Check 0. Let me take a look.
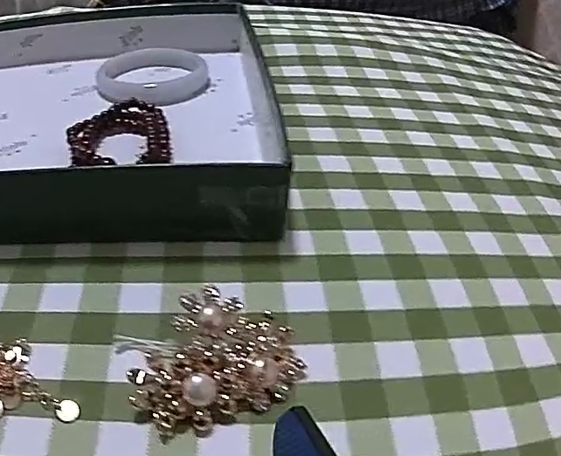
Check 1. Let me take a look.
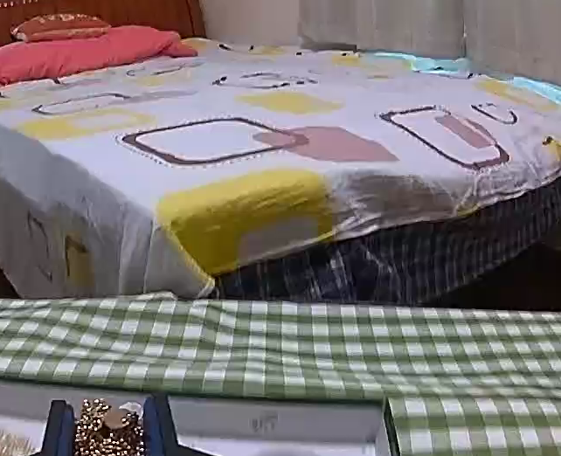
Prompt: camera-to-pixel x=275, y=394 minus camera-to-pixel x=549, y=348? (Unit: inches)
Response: -5.7 inches.

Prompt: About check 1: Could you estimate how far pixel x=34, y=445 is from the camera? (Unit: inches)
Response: 11.7 inches.

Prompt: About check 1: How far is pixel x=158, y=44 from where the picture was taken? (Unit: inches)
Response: 82.9 inches.

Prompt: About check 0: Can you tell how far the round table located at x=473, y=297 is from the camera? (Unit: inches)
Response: 7.7 inches.

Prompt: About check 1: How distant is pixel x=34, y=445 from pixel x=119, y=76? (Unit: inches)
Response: 59.7 inches.

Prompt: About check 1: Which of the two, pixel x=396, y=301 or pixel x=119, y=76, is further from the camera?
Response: Pixel x=119, y=76.

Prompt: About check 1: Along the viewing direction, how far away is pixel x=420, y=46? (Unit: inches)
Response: 68.2 inches.

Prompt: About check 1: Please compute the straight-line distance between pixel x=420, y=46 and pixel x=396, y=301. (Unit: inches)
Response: 49.3 inches.

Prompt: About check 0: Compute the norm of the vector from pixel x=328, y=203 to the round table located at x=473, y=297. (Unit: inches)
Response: 2.9 inches.

